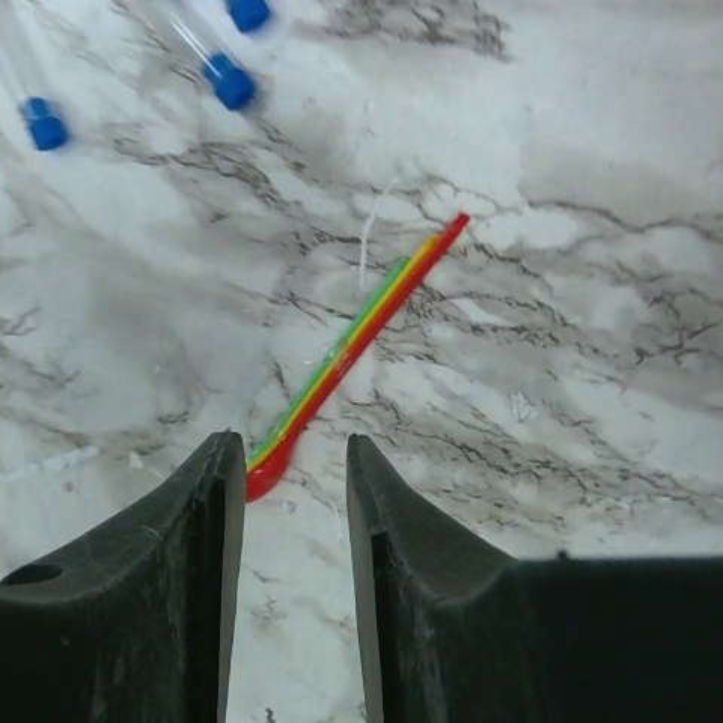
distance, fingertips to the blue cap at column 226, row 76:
141 millimetres
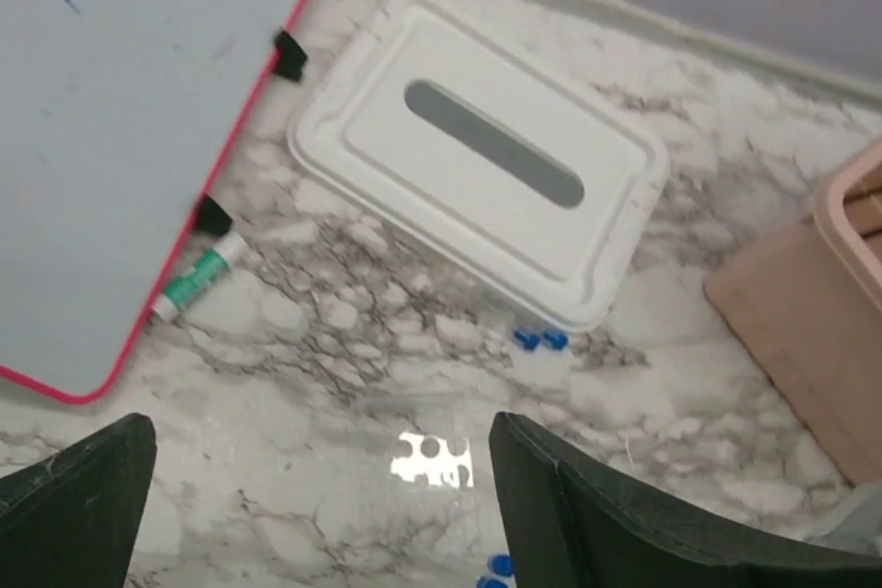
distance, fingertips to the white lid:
411 millimetres
